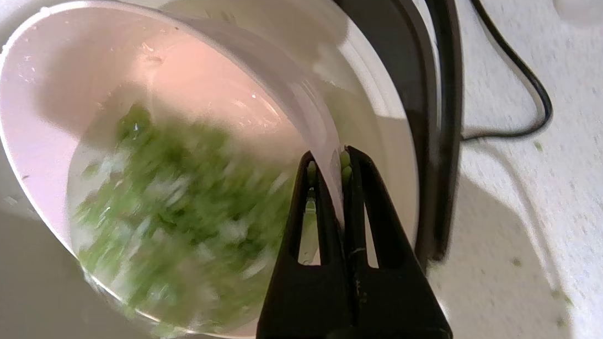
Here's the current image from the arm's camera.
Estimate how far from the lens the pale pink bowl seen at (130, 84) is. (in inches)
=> 6.4
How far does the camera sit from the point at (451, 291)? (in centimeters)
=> 31.6
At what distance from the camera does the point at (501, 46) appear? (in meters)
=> 0.322
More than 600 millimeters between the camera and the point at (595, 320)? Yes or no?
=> No.
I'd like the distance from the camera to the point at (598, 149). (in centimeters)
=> 32.0
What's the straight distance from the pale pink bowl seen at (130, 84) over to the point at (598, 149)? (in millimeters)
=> 386
